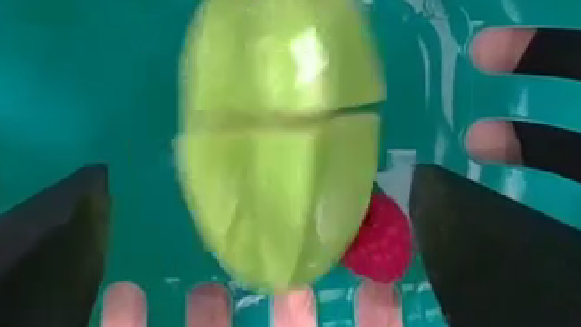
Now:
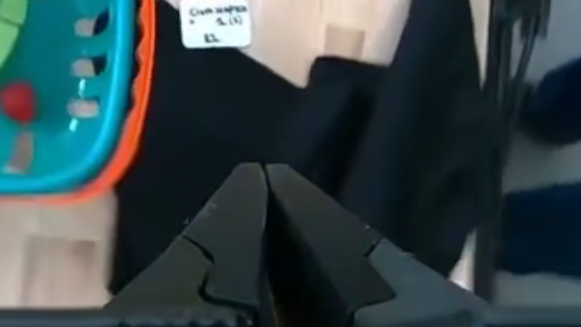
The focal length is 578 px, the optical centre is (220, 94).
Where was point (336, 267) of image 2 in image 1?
on the gripper
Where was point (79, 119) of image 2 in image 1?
hidden
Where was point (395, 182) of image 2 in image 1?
out of view
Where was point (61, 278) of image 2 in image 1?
out of view
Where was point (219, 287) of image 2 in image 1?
on the gripper
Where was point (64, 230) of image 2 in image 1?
out of view
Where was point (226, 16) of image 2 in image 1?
out of view
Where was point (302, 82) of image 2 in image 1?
out of view
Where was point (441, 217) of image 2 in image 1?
out of view
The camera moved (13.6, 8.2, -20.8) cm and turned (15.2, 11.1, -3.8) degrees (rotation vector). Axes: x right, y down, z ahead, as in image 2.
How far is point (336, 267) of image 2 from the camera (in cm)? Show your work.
Match in image 1: it moves with the camera, so can't triangulate
Estimated depth: about 6.8 cm
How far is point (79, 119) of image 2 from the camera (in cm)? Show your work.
Match in image 1: hidden, so can't triangulate
Estimated depth: about 37.5 cm
